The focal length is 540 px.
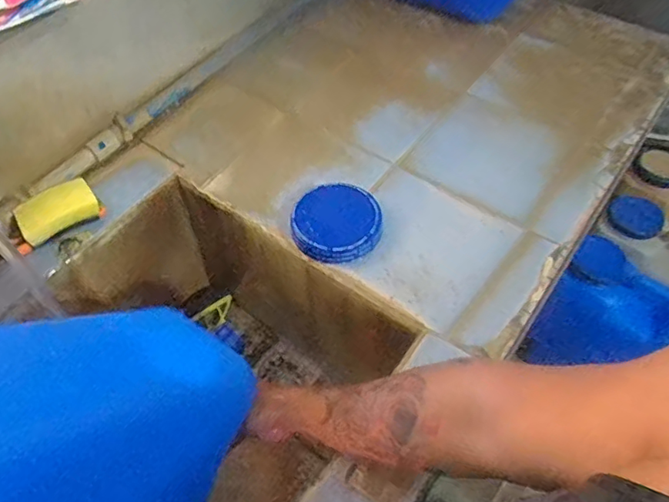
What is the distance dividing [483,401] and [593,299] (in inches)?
34.69

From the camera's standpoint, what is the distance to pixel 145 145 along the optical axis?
2.705 feet

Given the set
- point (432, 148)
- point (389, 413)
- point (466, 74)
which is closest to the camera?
point (389, 413)

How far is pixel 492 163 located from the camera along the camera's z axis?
829 millimetres

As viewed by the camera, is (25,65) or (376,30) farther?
(376,30)

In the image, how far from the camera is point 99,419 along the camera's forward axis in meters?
0.66

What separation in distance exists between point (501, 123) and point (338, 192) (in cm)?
29.2

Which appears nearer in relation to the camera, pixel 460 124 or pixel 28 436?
pixel 28 436

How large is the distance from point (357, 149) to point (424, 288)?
9.62 inches

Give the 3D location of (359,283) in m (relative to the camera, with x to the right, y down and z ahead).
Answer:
(0.031, 0.041, 0.673)

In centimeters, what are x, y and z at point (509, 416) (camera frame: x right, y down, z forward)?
(12.2, 11.5, 38.8)

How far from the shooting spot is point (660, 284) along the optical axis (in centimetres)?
119.8

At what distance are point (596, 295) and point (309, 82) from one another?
2.487 ft

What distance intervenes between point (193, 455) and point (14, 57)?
1.803 ft

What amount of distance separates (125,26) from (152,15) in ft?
0.20

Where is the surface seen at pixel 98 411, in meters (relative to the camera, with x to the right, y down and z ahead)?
(-0.299, 0.203, 0.663)

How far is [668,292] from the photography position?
3.905 ft

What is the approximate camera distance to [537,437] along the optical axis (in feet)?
1.15

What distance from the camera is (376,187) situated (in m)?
0.75

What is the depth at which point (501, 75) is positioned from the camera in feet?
2.92

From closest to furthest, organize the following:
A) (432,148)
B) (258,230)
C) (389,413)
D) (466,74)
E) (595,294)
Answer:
1. (389,413)
2. (258,230)
3. (432,148)
4. (466,74)
5. (595,294)

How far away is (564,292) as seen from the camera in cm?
118.5

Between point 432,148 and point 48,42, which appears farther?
point 432,148
